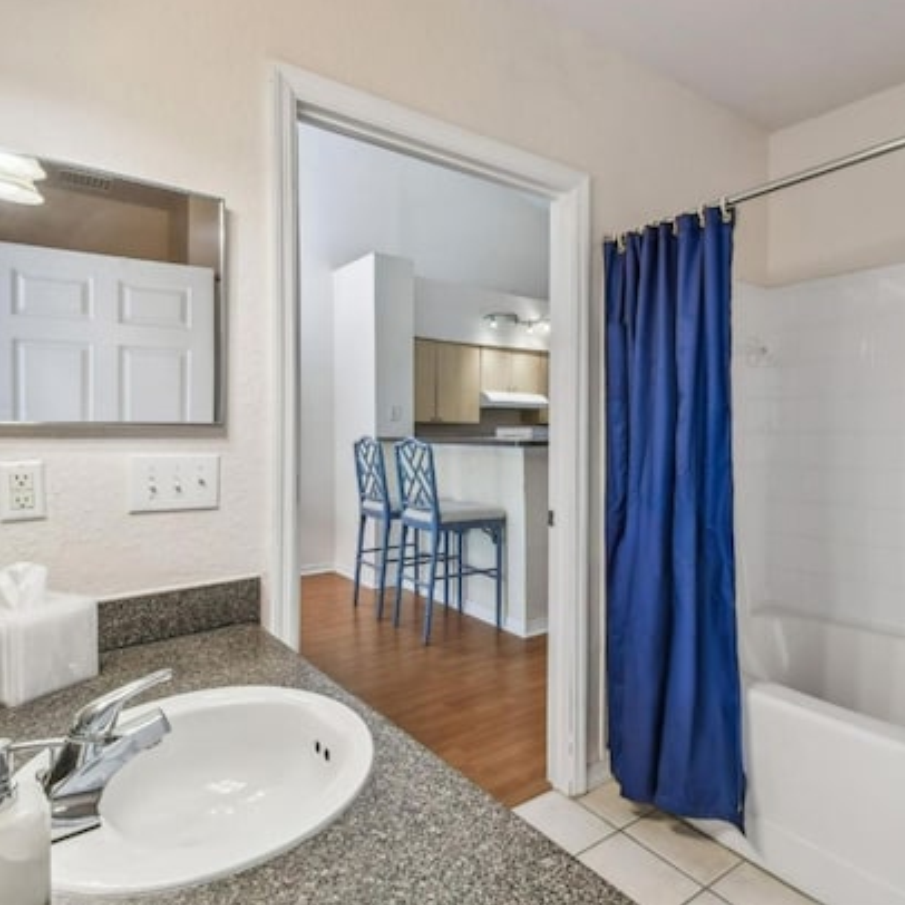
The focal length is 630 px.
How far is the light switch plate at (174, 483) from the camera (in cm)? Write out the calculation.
Edge pixels: (128, 484), (220, 482)
True size ≈ 18.4 cm
Size in the image = √((220 − 128)² + (484 − 482)²) = 92 px
Distance = focal length × true size ÷ size in the image = 630 × 18.4 ÷ 92 = 126.0 cm
